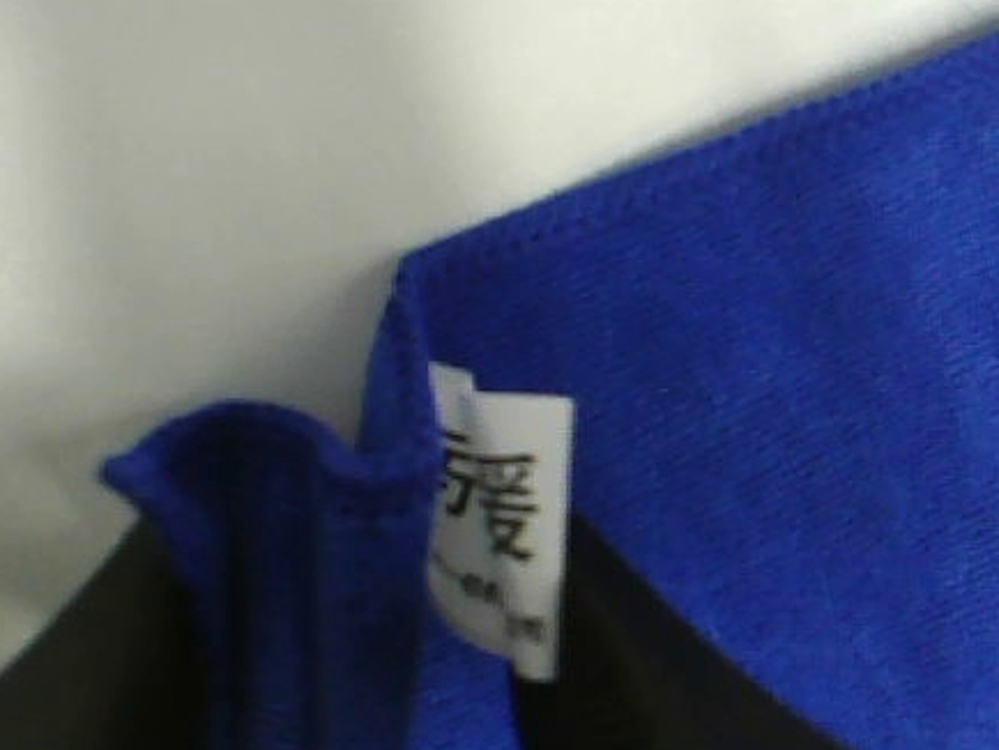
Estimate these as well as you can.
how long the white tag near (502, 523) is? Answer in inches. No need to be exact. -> 1 inch
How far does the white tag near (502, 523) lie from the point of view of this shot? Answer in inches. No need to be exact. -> 4 inches
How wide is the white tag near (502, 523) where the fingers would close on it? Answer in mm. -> 12 millimetres
